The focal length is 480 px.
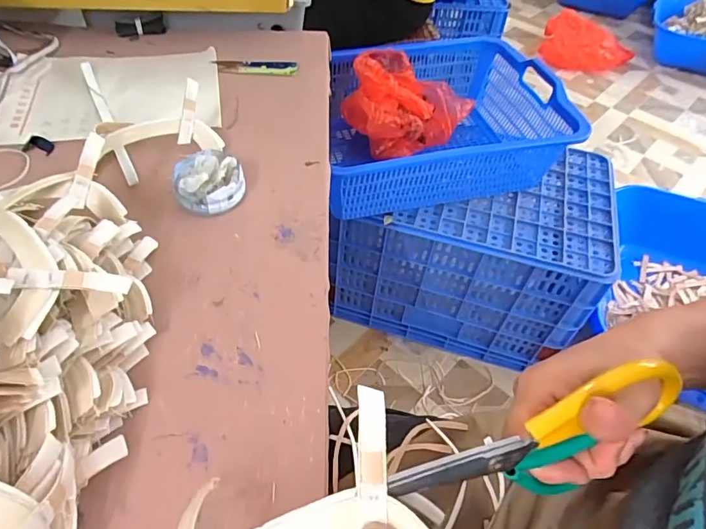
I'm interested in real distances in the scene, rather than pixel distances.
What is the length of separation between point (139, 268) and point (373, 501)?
0.949ft

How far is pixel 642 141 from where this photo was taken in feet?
5.863

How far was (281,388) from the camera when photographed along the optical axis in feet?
1.202

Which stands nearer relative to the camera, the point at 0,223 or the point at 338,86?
the point at 0,223

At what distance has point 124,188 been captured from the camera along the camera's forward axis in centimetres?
48.8

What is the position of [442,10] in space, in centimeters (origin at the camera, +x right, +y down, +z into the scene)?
(29.3, -84.0, 160.4)

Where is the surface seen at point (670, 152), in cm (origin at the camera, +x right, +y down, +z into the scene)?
(111.7, -39.6, 176.3)

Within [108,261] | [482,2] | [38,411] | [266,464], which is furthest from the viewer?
[482,2]

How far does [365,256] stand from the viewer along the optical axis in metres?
1.052

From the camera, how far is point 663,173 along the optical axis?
1715 millimetres

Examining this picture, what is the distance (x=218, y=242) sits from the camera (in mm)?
456

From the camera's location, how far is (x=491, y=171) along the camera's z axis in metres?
0.931

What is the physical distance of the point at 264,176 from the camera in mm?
518

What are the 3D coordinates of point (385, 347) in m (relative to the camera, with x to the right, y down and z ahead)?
(0.078, 0.206, 1.191)

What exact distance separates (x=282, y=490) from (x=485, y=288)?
30.56 inches

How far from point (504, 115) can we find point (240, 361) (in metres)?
0.951

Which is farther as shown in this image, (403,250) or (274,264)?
(403,250)

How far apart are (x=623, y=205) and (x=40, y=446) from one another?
1.440 meters

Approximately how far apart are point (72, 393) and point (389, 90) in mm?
843

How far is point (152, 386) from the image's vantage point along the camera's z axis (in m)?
0.357

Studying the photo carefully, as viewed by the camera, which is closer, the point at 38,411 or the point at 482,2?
the point at 38,411

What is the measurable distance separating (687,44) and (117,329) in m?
2.590

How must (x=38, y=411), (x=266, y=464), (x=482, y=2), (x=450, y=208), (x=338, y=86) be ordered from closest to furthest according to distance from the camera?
(x=38, y=411), (x=266, y=464), (x=450, y=208), (x=338, y=86), (x=482, y=2)
